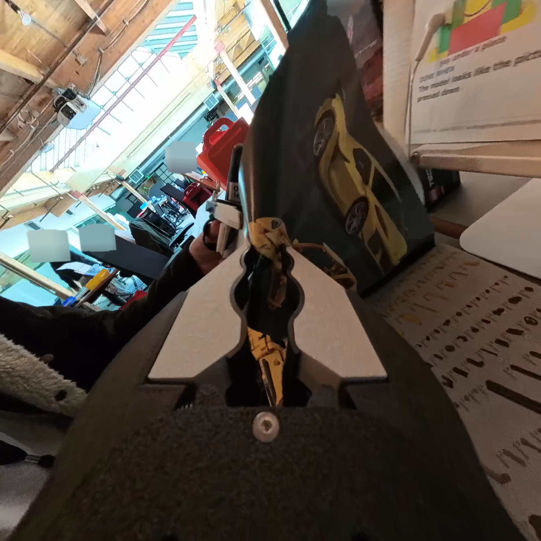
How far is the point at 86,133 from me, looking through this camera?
It's 473.3 centimetres away.
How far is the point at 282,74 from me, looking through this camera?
It's 12.3 centimetres away.
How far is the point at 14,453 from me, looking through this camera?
It's 28.9 centimetres away.
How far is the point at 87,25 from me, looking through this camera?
It's 326.9 centimetres away.
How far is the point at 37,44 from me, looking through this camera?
It's 316.5 centimetres away.
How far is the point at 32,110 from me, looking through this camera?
It's 356.2 centimetres away.
